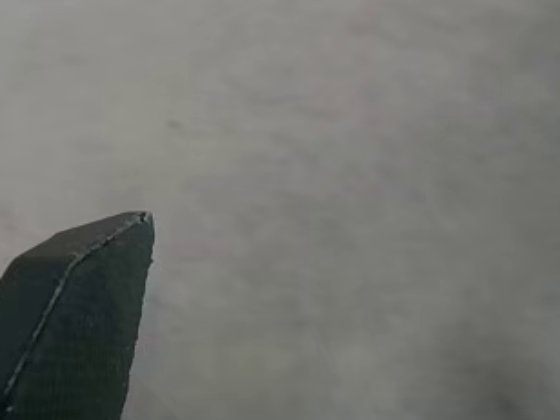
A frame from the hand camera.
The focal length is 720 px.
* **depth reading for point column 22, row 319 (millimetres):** 70
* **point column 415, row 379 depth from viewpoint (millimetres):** 131
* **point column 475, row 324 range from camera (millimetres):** 138
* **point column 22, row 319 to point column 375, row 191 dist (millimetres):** 106
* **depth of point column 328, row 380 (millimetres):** 132
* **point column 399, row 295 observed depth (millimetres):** 144
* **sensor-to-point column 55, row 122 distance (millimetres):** 184
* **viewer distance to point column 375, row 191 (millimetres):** 164
